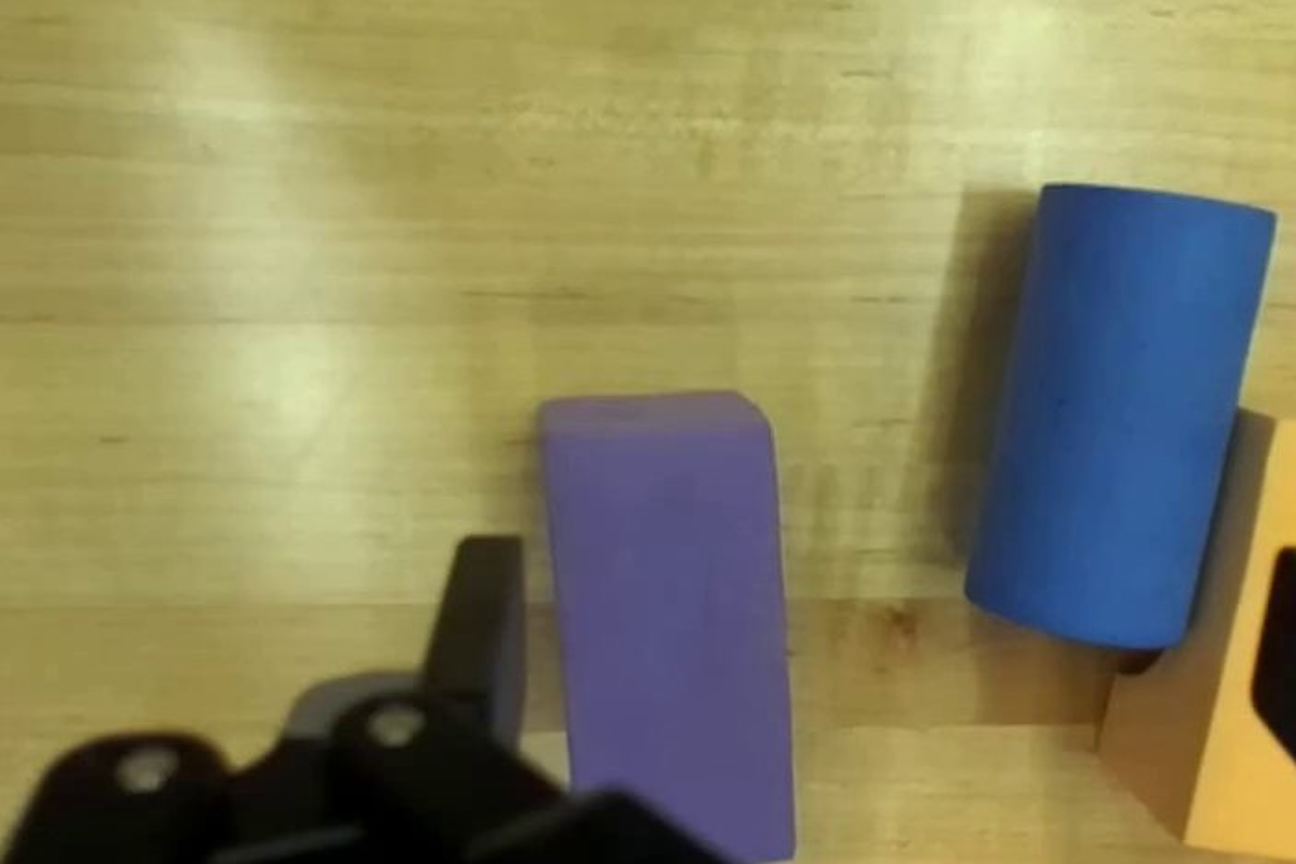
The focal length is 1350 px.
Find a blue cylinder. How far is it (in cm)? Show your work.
Location: (1143, 260)
Endpoints: (1076, 637), (1160, 194)
Span in pixels = √((1160 - 1076)² + (637 - 194)²) = 451 px
Physical span ≈ 7.3 cm
Depth = focal length · physical span / span in pixels = 1350 · 7.3 / 451 = 21.9 cm
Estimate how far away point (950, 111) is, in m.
0.245
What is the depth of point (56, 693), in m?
0.252
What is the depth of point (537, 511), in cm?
25.3
